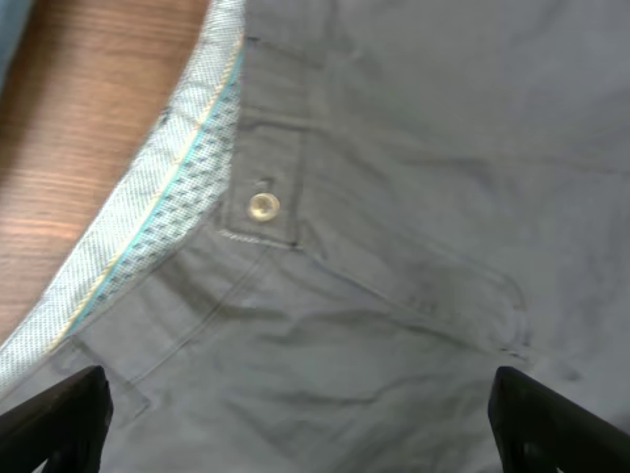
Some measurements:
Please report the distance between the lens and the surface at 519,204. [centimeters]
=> 27.6
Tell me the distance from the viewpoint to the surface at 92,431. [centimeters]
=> 8.7
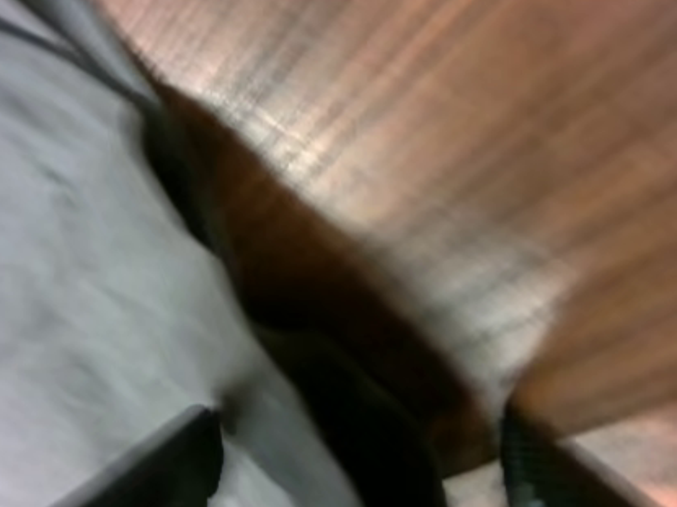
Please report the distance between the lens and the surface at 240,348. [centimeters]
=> 10.5
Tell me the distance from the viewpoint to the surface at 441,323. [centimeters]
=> 8.6
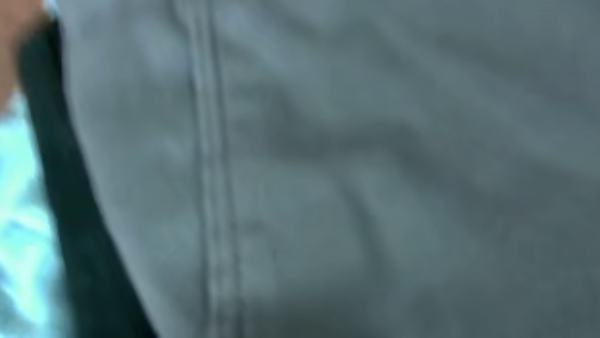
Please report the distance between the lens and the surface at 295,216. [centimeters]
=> 14.3
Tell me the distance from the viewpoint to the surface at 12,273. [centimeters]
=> 17.2
